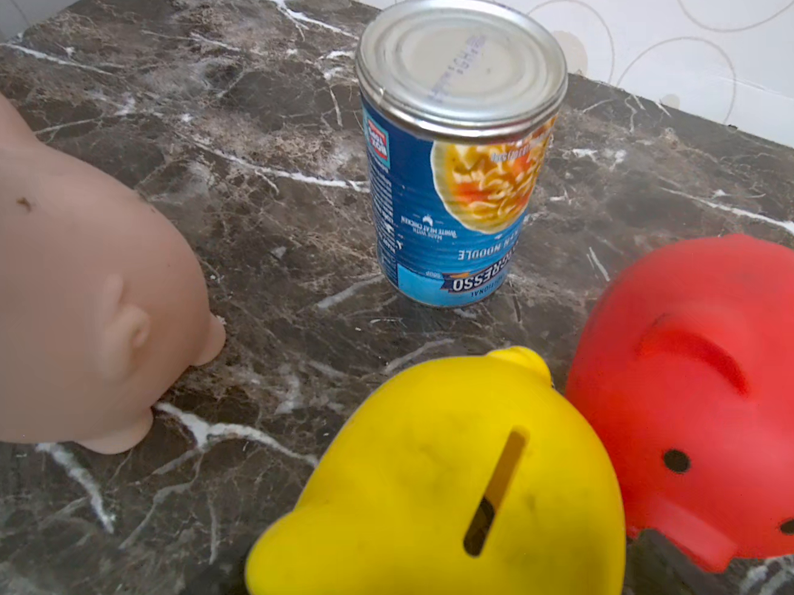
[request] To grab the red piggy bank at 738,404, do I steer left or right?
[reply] Right.
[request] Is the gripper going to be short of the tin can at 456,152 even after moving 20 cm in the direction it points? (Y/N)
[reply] N.
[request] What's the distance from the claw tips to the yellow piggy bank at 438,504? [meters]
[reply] 0.013 m.
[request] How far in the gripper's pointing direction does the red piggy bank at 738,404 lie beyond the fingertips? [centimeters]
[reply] 3.2 cm.
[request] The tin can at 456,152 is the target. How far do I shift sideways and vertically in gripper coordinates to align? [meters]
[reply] Right 0.001 m, up 0.074 m.
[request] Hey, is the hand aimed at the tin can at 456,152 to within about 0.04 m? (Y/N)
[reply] N.
